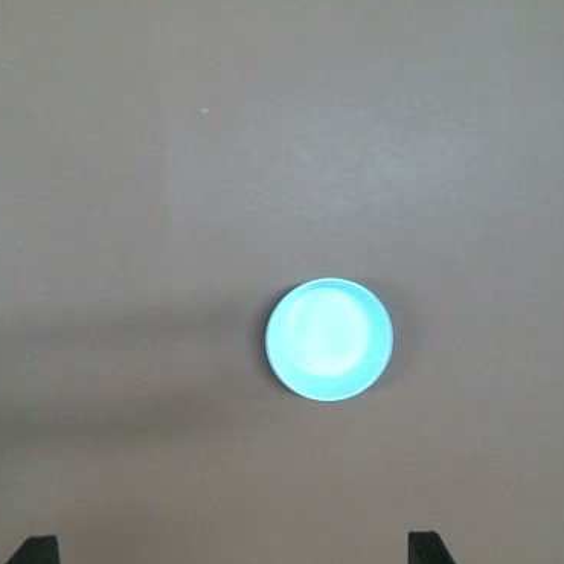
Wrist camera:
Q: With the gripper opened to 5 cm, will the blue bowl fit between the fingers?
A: No
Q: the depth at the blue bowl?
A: 60.3 cm
